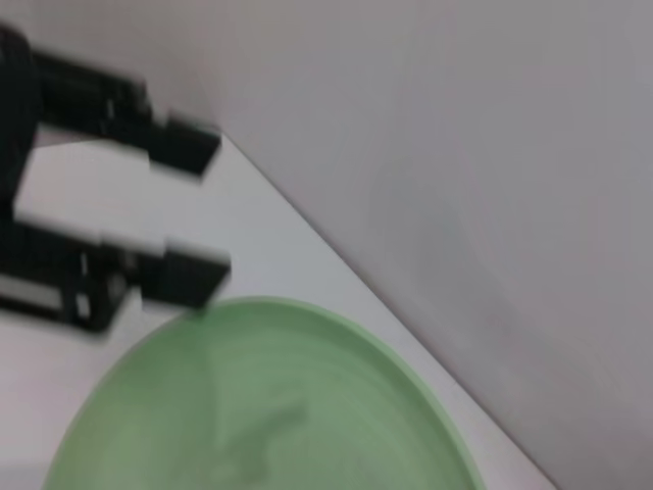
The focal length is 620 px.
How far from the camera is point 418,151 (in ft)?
1.608

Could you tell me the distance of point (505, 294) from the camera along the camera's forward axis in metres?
0.461

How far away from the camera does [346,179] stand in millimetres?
572

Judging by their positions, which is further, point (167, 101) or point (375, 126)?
point (167, 101)

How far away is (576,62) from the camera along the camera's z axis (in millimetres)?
371

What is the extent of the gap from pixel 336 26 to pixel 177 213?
23.2cm

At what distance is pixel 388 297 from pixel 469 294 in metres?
0.101

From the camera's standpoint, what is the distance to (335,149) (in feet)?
1.881

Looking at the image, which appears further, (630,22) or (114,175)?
(114,175)

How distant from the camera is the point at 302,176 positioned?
62.8 centimetres

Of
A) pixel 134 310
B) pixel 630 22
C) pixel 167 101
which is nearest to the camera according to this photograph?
pixel 630 22

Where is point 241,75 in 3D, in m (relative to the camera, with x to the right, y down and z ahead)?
(-0.099, -0.184, 0.664)

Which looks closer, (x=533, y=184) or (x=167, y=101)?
(x=533, y=184)

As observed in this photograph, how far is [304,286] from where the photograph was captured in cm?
56.4

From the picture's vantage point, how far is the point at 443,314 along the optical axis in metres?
0.520

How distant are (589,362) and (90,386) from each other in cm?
34.8

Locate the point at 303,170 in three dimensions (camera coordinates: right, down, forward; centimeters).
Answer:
(-3.0, -7.6, 62.3)

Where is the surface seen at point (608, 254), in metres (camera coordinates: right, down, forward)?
(0.171, 0.005, 0.388)

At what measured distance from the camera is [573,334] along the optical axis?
1.390ft

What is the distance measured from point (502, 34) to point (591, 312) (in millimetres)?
191

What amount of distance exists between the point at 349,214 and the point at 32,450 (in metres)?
0.321

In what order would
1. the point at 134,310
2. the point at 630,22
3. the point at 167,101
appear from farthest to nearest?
the point at 167,101 → the point at 134,310 → the point at 630,22

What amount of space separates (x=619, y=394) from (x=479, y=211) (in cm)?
15.5
